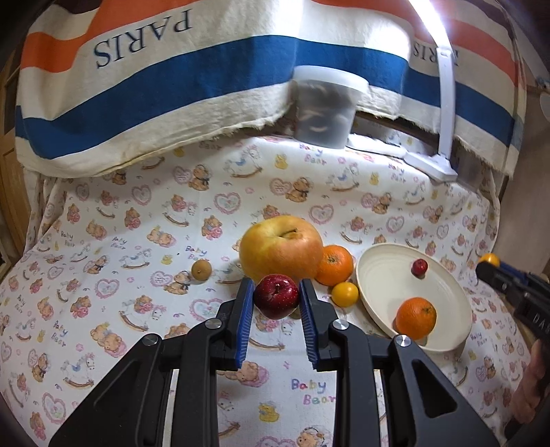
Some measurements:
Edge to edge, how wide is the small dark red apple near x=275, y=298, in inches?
about 0.9 inches
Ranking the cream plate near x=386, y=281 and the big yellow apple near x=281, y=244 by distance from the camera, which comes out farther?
the cream plate
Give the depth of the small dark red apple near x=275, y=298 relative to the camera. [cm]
about 10.5 centimetres
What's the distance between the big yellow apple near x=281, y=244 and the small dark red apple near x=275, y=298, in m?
about 0.085 metres
